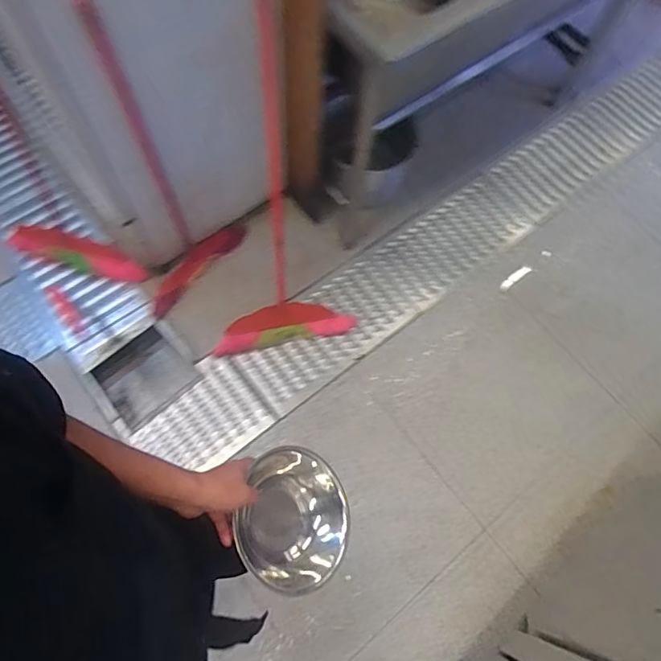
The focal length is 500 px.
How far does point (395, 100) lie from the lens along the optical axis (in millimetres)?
1187

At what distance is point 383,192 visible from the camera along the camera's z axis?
67.23 inches

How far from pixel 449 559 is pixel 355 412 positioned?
1.576ft

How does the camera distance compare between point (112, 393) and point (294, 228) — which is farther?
point (294, 228)

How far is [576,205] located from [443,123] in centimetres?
63.2

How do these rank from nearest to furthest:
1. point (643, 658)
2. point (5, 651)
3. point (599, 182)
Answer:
point (5, 651) → point (643, 658) → point (599, 182)

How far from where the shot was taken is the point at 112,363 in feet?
4.891

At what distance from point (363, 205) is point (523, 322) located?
68.2cm

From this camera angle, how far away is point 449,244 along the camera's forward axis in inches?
70.37

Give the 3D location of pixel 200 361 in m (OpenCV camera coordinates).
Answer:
(-0.403, 0.096, 1.550)

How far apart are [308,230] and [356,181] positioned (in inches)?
9.52

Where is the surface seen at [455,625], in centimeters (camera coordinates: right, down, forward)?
(33.2, 78.3, 132.7)

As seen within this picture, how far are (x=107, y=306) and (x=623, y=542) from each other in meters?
1.514

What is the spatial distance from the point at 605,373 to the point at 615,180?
0.858 metres

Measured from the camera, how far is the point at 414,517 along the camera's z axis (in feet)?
4.691

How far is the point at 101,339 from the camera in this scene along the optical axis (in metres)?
1.520

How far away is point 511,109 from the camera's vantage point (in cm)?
177.4

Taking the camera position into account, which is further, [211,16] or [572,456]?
[572,456]

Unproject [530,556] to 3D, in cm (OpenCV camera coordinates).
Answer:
(56.1, 63.3, 140.3)

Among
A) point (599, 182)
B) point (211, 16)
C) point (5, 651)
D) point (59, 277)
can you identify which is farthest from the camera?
point (599, 182)

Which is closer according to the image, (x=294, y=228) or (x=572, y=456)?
(x=572, y=456)

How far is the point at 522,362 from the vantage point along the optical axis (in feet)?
5.416

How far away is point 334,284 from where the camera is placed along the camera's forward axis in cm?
170.1
